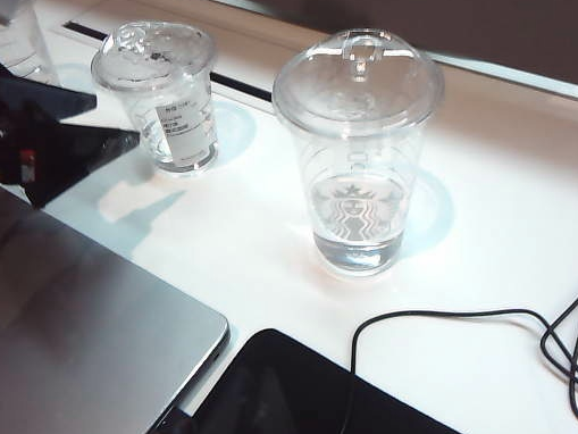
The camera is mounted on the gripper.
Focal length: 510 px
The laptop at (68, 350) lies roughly 27.6 centimetres from the fingertips.
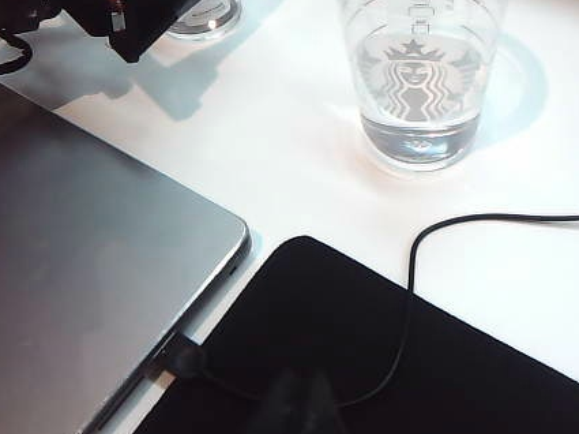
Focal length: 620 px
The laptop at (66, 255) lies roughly 24.4 centimetres from the fingertips.
